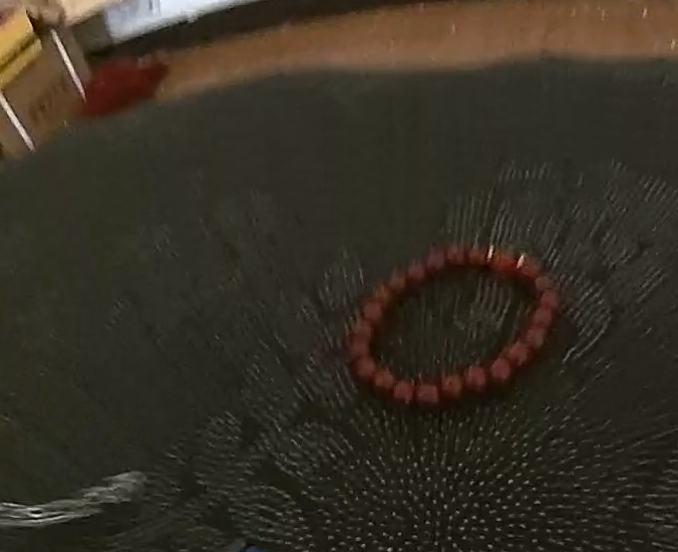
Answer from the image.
estimated depth of the surface at (517,15): 126.6 centimetres
closer one (the surface at (320,106), the surface at (33,432)): the surface at (33,432)
distance camera to the surface at (675,343): 17.1 centimetres
the surface at (423,190) camera depth: 25.2 centimetres
